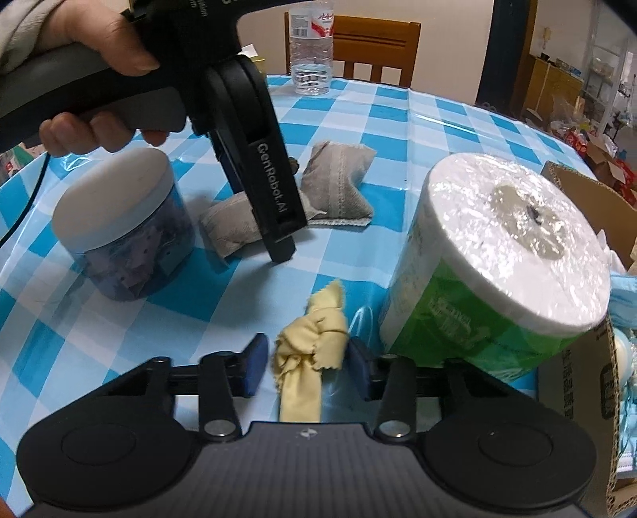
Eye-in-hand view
Comparing how far the knotted yellow cloth located at (311, 351) and the wrapped toilet-paper roll located at (497, 259) are from the camera, the farther is the knotted yellow cloth.
From the viewpoint, the surface at (257, 292) is farther than the lidded plastic jar located at (123, 235) by approximately 45mm.
From the look of it, the surface at (350, 297) is 191mm from the camera.
The surface at (479, 217) sits 93mm from the camera.
The surface at (538, 374) and the surface at (501, 76) differ in depth, and the closer of them is the surface at (538, 374).
